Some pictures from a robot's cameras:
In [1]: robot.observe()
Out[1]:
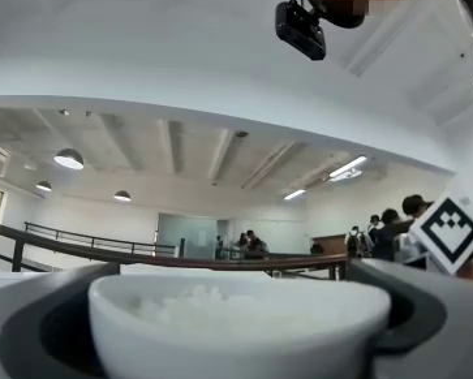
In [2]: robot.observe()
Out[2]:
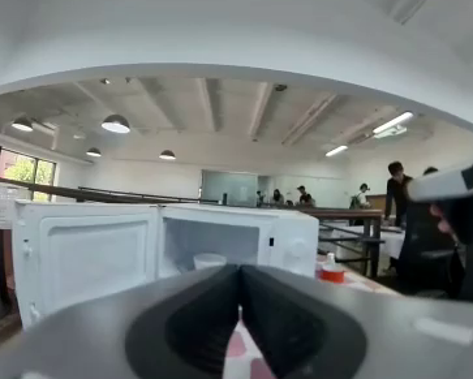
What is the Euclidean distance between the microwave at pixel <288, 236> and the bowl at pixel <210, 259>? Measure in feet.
0.8
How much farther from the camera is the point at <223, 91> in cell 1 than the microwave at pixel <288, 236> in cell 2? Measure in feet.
3.9
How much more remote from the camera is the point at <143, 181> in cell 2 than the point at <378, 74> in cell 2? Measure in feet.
13.9
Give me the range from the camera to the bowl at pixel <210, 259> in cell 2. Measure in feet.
1.9
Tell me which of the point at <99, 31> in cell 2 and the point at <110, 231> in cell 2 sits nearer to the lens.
point at <110, 231> in cell 2
